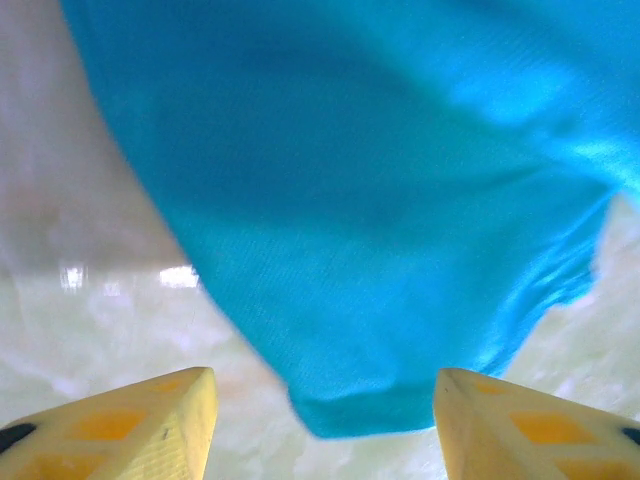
For the TCP to aim directly at the teal shirt seen at column 380, row 200, the required in-plane correction is 18 millimetres to the right and 21 millimetres up.
